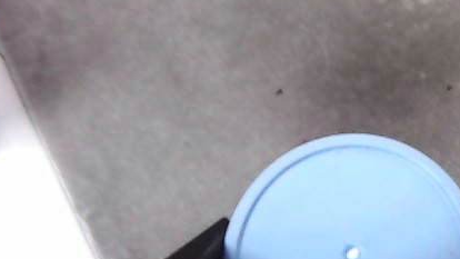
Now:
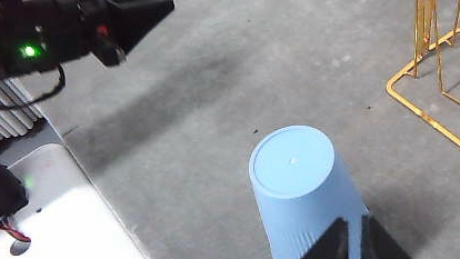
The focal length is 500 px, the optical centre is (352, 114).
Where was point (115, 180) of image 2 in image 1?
[66, 128]
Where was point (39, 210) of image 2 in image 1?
out of view
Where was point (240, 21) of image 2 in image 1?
out of view
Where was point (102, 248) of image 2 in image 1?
[38, 236]
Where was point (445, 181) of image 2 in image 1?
out of view
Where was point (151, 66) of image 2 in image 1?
out of view
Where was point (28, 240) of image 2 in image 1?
out of view
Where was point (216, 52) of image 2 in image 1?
out of view
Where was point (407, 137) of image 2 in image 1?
out of view
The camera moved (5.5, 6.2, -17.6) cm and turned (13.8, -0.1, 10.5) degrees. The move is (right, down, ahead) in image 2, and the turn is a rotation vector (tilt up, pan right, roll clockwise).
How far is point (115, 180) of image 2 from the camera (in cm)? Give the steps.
Match in image 1: (66, 128)
Lens distortion: small
With the camera's turn undone = (66, 128) rotated by (-13.8, 0.1, -10.5) degrees = (72, 307)
Parallax in y = 307 - 180 = 127 px
Pixels from centre = 307 - 114 = 193 px
Depth = (focal length * move down - pixels from centre * move ahead) / parallax = (500 * 6.2 - 193 * (-17.6)) / 127 = (3100 - (-3396.8)) / 127 = 6496.8 / 127 = 51.2 cm
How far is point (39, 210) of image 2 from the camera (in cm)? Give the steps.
Match in image 1: out of view, so can't triangulate
Depth ~ 49.4 cm
